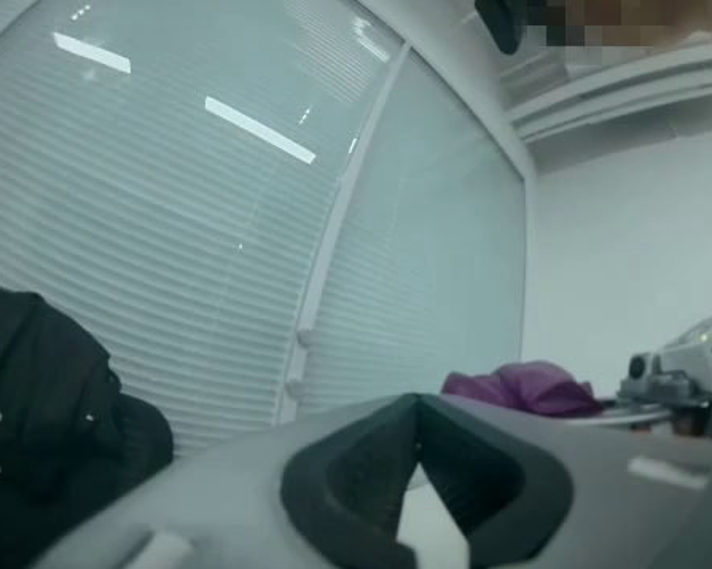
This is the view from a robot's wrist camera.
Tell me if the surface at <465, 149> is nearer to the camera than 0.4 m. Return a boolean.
False
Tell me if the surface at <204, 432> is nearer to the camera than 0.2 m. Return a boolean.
False
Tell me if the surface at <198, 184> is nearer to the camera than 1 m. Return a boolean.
True
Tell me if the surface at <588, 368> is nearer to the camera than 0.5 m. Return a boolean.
False
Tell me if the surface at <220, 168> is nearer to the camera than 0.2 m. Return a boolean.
False
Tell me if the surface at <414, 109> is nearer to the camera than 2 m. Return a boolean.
True
